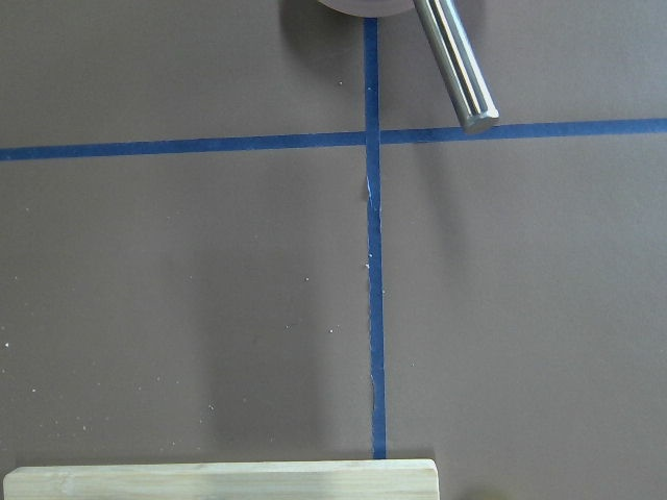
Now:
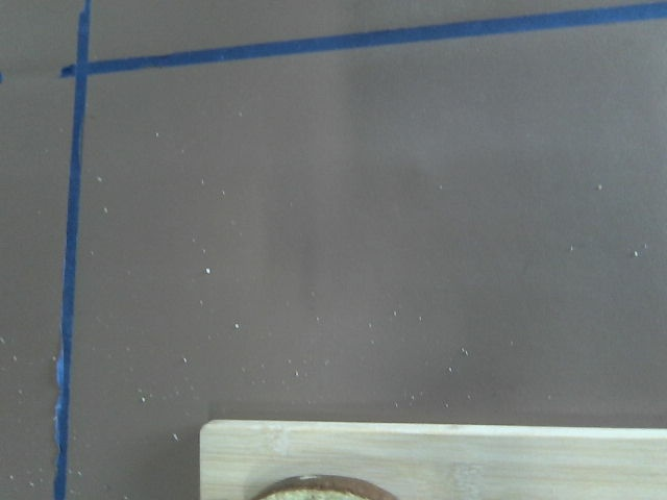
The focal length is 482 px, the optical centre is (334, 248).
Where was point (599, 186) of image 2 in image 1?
[307, 278]
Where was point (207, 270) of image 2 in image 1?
[6, 344]
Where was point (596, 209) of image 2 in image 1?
[305, 296]
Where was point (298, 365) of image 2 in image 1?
[84, 420]
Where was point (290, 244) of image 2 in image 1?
[73, 322]
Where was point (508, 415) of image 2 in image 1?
[242, 454]
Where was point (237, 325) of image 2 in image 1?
[34, 389]
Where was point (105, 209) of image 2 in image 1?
out of view
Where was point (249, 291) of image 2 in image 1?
[42, 361]
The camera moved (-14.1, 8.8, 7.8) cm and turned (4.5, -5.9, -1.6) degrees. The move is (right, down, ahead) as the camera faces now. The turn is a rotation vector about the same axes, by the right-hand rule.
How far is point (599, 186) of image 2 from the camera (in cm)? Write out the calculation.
In image 1: (307, 278)
Lens distortion: small
Without the rotation = (307, 278) rotated by (-4.5, 5.9, 1.6) degrees = (355, 316)
Parallax in x = 355 - 599 = -244 px
Pixels from centre = 355 - 334 = 21 px
Depth = (focal length * move right - pixels from centre * move ahead) / parallax = (482 * (-14.1) - 21 * 7.8) / (-244) = (-6796.2 - 163.8) / (-244) = -6960 / (-244) = 28.5 cm
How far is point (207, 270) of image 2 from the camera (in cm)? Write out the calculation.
In image 1: (6, 344)
Lens distortion: small
Without the rotation = (6, 344) rotated by (-4.5, 5.9, 1.6) degrees = (66, 369)
Parallax in x = 66 - 207 = -141 px
Pixels from centre = 66 - 334 = -268 px
Depth = (focal length * move right - pixels from centre * move ahead) / parallax = (482 * (-14.1) - (-268) * 7.8) / (-141) = (-6796.2 - (-2090.4)) / (-141) = -4705.8 / (-141) = 33.4 cm
